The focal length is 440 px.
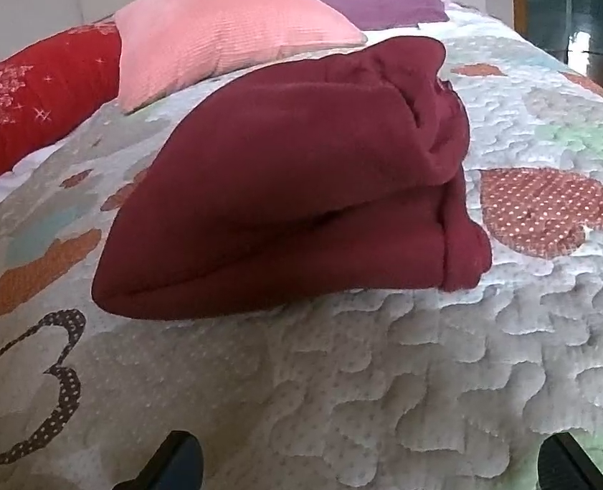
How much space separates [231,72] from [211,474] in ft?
2.124

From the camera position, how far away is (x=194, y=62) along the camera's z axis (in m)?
0.630

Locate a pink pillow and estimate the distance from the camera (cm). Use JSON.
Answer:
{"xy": [228, 31], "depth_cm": 63.3}

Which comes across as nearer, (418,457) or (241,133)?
(418,457)

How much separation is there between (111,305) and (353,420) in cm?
12.9

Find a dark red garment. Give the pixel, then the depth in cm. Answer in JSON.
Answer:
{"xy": [307, 196], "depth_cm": 15.6}

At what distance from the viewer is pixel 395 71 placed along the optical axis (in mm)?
193

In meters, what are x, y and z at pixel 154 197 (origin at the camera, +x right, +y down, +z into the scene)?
(-0.066, -0.022, 0.190)

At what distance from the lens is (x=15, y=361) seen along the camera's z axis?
217 millimetres

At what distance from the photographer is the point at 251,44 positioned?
64.8 centimetres

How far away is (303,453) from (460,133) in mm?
170

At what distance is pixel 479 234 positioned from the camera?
0.544 ft

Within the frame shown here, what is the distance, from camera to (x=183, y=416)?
0.537 feet

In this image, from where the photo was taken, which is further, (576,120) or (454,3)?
(454,3)

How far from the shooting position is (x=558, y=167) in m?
0.247

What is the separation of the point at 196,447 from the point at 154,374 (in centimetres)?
8.9

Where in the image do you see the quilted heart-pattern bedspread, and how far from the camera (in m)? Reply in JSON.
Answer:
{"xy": [450, 389], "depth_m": 0.146}

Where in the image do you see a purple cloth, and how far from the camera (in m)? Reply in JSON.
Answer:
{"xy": [386, 7], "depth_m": 0.853}

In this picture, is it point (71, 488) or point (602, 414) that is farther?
point (71, 488)

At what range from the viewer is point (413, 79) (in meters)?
0.194

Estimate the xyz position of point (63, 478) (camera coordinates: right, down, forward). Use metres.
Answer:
(-0.107, 0.093, 0.149)
